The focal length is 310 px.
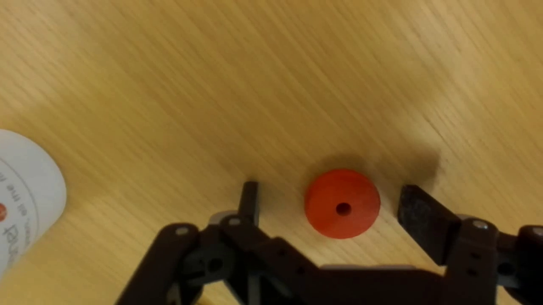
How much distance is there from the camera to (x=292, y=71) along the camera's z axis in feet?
0.46

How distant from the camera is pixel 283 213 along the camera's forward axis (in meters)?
0.17

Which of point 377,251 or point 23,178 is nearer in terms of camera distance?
point 23,178

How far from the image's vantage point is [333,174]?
0.15 meters

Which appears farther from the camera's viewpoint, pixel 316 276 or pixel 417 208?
pixel 417 208

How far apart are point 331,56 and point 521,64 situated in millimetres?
83

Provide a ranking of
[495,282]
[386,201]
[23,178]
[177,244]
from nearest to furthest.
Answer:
[495,282], [177,244], [23,178], [386,201]

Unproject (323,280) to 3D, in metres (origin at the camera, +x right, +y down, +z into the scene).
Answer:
(0.013, 0.033, 0.081)

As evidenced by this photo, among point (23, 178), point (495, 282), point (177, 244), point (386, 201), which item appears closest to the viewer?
point (495, 282)

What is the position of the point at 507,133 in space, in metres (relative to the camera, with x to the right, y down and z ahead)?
(0.111, -0.010, 0.148)

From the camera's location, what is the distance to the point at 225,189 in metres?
0.16

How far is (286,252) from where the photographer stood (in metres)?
0.09

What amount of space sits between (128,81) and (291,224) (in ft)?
0.35

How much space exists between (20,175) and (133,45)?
0.243ft

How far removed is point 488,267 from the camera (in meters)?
0.09

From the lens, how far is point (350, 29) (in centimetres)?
13.5

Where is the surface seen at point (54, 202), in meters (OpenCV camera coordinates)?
(-0.108, 0.024, 0.154)

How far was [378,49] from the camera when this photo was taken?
137mm

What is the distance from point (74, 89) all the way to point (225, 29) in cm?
7.7

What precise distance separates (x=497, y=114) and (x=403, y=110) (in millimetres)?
44

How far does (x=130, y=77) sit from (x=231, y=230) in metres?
0.09

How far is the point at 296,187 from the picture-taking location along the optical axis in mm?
160

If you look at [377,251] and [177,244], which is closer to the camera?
[177,244]
